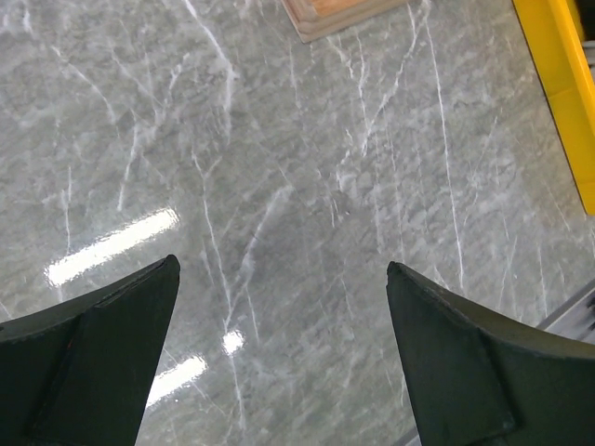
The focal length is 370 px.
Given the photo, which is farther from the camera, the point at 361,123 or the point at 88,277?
the point at 361,123

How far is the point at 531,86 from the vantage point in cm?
48.3

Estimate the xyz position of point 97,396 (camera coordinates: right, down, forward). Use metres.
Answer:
(-0.050, 0.043, 0.091)

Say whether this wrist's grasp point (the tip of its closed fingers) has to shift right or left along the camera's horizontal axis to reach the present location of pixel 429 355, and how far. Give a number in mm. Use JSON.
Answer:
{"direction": "right", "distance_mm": 44}

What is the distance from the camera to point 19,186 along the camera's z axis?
316 mm

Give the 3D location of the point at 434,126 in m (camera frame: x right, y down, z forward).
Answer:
(0.167, -0.119, 0.437)

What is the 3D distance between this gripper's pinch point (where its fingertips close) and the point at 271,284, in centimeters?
23.0

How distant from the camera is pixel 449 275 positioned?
0.43m

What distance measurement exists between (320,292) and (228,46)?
273mm

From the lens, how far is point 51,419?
0.245ft

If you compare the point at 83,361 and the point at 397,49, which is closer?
the point at 83,361

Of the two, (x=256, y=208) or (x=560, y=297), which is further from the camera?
(x=560, y=297)

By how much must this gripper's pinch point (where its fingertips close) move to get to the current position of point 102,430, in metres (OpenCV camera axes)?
(-0.044, 0.036, -0.056)

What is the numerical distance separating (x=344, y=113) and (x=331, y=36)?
8.8cm

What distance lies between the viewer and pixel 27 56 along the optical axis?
0.32 metres

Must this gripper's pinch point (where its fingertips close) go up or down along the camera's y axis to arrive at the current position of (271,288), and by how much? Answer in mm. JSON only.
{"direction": "down", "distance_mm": 47}

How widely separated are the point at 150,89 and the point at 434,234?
34.7 centimetres

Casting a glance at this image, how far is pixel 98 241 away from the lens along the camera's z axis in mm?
332

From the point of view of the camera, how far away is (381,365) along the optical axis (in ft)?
1.33

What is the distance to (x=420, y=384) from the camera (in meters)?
0.11

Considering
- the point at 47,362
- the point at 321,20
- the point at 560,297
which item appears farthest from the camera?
the point at 560,297

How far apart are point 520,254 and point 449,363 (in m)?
0.45

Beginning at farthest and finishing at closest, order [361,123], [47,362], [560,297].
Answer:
1. [560,297]
2. [361,123]
3. [47,362]

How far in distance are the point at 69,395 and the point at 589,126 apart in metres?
0.57

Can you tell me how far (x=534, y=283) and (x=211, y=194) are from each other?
423mm

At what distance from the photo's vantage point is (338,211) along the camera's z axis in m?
0.40

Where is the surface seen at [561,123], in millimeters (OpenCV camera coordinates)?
(354, -137, 481)
